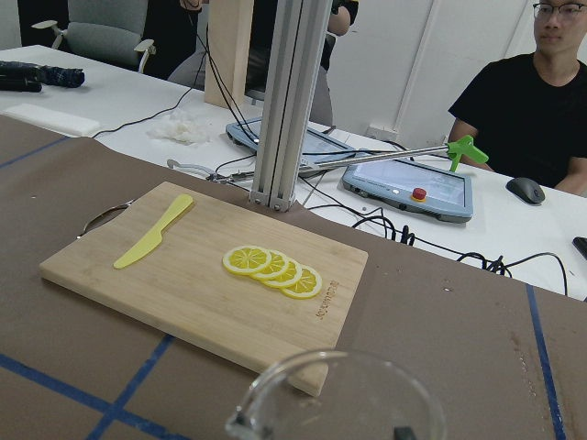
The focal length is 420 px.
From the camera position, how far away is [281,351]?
0.424 m

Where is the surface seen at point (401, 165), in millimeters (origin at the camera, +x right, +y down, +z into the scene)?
(275, -137, 1092)

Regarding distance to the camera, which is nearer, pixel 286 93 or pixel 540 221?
pixel 286 93

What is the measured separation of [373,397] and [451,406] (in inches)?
3.22

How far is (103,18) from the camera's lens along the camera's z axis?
237.4 cm

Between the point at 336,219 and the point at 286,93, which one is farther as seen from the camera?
the point at 336,219

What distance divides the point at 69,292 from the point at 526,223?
3.176 ft

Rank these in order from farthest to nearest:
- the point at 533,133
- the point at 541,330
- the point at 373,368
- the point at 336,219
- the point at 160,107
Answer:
1. the point at 533,133
2. the point at 160,107
3. the point at 336,219
4. the point at 541,330
5. the point at 373,368

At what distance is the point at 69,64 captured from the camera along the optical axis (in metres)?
1.405

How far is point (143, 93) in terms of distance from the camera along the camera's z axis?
129.9 cm

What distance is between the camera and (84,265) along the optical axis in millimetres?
477

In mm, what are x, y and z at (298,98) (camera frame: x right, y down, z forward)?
(5, -160, 567)

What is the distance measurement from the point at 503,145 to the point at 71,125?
4.461 feet

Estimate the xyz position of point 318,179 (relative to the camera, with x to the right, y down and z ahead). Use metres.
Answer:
(0.058, -0.094, 1.017)

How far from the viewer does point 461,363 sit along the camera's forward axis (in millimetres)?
474

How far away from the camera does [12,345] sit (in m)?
0.399

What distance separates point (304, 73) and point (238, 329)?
33.0 cm

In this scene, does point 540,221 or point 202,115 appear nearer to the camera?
point 540,221

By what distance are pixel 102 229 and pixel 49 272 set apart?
8.8 centimetres

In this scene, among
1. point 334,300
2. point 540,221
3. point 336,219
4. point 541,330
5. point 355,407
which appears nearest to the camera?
point 355,407

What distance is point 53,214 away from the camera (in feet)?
1.875

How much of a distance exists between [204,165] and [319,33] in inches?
20.84

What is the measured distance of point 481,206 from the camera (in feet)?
3.411
